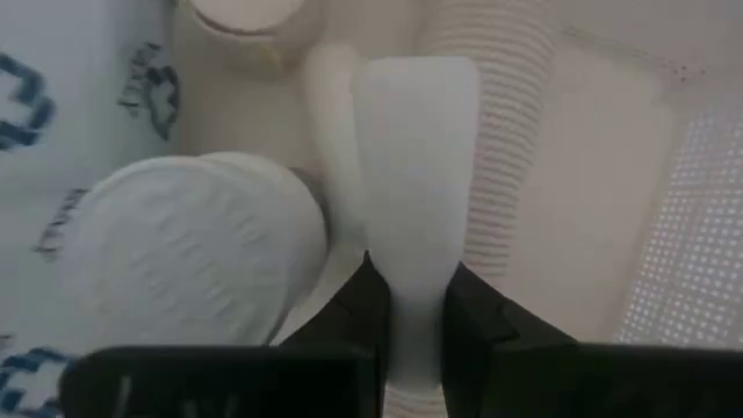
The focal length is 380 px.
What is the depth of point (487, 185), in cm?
12.4
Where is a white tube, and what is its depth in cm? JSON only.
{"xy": [416, 100], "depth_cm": 7.0}
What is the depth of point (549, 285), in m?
0.156
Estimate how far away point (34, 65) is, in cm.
9.8
